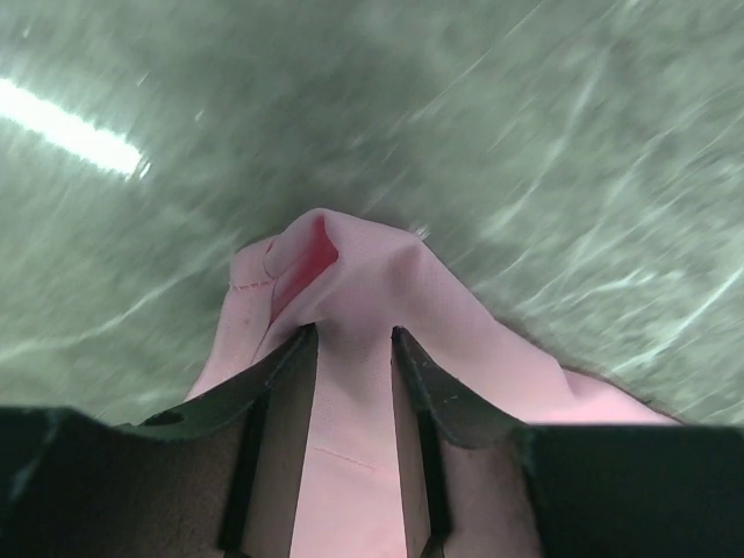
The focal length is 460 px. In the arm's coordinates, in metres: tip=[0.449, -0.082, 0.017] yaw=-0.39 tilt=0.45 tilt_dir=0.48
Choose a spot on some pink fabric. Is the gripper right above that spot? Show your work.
Pink fabric: pixel (352, 276)
Spot straight below the gripper: (347, 324)
Gap right in the image ≈ 0.001 m
Gap up in the image ≈ 0.020 m
Image right, in the arm's axes = (cos(yaw), sin(yaw)) = (cos(-0.39), sin(-0.39)) = (0.925, -0.380)
Image up, in the arm's axes = (-sin(yaw), cos(yaw)) = (0.380, 0.925)
Move = gap right × image right + gap up × image up = 0.001 × (0.925, -0.380) + 0.020 × (0.380, 0.925) = (0.009, 0.018) m
Target = tip + move = (0.449, -0.082) + (0.009, 0.018) = (0.458, -0.064) m
Distance to move = √(0.009² + 0.018²) = 0.02012 m
Lined up (within 0.02 m)? 0.02012 ≥ 0.02, so no
